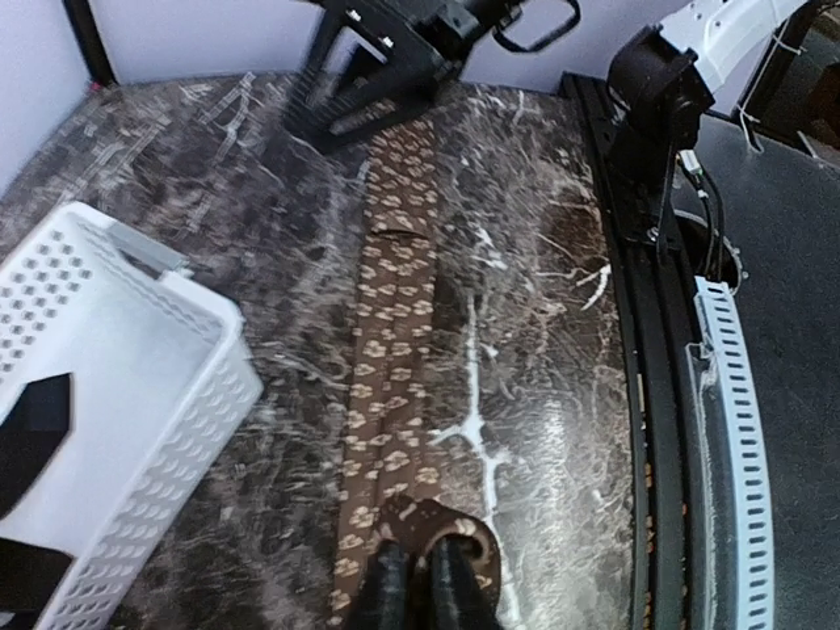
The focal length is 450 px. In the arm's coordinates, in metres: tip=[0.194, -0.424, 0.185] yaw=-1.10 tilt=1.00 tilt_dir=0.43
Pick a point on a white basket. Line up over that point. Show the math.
White basket: pixel (152, 351)
Where the gripper would land: (401, 570)
Gap right in the picture ≈ -0.181 m
Gap up in the picture ≈ 0.135 m
Picture right, in the arm's axes = (cos(yaw), sin(yaw)) = (cos(-1.10), sin(-1.10)) = (0.454, -0.891)
Picture up, in the arm's axes = (-sin(yaw), cos(yaw)) = (0.891, 0.454)
Move = gap right * picture right + gap up * picture up = -0.181 * (0.454, -0.891) + 0.135 * (0.891, 0.454) = (0.038, 0.223) m
Goal = tip + move = (0.194, -0.424) + (0.038, 0.223) = (0.232, -0.201) m
Distance to move = sqrt(0.038^2 + 0.223^2) = 0.226 m
Already lined up (within 0.02 m)? 0.226 >= 0.02, so no
